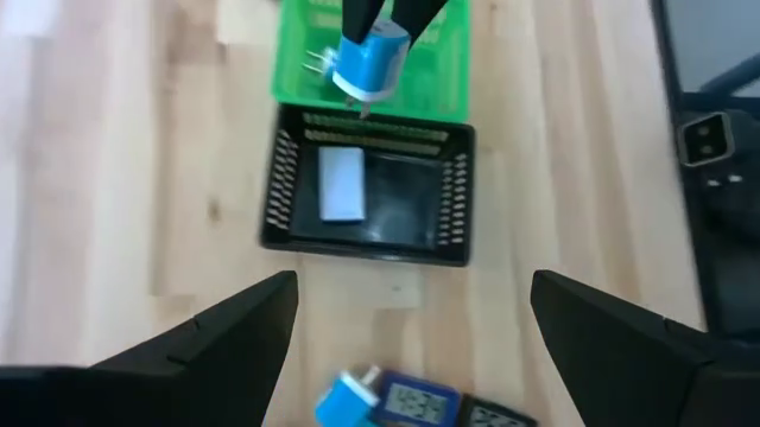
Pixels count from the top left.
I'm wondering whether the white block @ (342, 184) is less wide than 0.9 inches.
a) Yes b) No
b
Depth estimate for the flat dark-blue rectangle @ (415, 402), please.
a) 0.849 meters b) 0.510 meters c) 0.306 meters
c
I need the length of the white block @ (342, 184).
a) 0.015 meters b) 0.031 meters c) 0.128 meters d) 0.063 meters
d
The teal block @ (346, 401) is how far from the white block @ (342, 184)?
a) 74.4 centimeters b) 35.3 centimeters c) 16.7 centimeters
c
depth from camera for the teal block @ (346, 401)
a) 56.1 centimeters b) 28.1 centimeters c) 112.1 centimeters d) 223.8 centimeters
b
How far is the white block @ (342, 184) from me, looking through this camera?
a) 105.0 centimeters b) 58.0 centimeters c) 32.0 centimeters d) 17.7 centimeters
c
